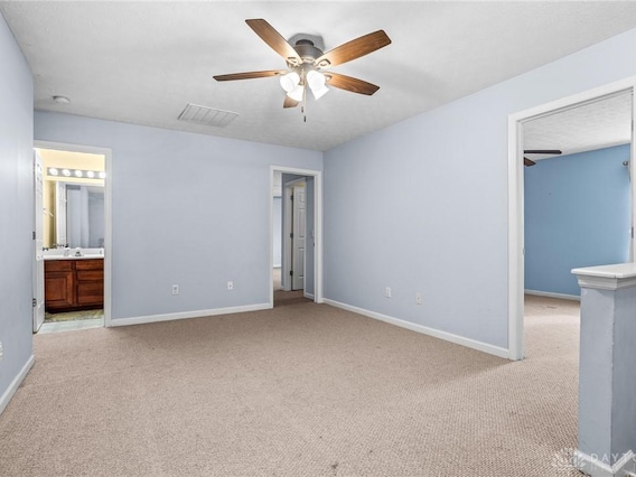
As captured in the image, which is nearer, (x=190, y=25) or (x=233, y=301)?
(x=190, y=25)

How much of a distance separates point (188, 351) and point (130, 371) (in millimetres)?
560

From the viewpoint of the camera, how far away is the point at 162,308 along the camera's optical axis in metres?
4.46

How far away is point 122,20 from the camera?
7.34 feet

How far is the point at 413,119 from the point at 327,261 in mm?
2462

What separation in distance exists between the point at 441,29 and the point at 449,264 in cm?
214

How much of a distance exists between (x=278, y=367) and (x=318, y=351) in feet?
1.74

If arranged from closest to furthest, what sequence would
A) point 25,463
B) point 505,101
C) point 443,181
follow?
1. point 25,463
2. point 505,101
3. point 443,181

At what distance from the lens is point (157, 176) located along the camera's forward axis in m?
4.44

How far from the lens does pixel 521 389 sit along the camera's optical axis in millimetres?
2467

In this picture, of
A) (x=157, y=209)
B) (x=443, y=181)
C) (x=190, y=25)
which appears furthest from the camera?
(x=157, y=209)

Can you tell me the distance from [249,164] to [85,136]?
6.41ft

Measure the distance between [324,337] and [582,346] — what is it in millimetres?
2429

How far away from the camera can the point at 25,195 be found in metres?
2.65

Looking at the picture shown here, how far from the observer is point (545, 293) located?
6.38m

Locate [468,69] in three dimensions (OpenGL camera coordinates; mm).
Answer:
(1231, 1377, -2895)

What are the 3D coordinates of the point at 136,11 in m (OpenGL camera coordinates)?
(-1.10, 1.38, -2.15)

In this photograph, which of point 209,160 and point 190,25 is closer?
point 190,25

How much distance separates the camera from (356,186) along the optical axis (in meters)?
4.92

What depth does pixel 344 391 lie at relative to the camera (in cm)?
242

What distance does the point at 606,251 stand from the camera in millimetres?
5726

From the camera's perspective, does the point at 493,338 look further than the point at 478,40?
Yes

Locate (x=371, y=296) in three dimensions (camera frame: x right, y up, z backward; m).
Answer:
(0.70, -0.76, -4.65)
